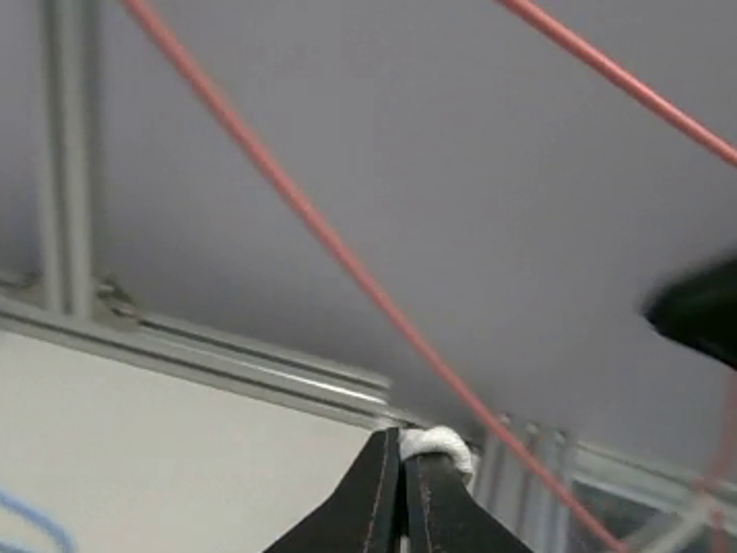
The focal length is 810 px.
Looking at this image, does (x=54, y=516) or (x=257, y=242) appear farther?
(x=257, y=242)

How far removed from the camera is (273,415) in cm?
75.5

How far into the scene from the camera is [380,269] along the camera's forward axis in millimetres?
744

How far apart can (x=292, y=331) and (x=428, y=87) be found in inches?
11.57

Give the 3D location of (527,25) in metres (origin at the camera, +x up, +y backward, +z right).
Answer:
(0.177, -0.588, 0.114)

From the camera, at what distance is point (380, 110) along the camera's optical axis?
0.65 meters

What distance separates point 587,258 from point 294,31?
0.30 m

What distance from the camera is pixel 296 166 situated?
703mm

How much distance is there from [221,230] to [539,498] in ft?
1.27

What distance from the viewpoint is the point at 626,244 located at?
0.67 metres

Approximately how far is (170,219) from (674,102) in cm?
44.9

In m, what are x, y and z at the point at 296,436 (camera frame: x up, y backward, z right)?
(-0.148, -0.743, -0.066)

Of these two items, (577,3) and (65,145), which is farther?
(65,145)

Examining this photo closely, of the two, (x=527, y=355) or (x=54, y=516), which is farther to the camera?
(x=527, y=355)

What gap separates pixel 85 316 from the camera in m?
0.74

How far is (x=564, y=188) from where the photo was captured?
0.65 metres

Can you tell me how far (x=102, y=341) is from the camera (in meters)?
0.76
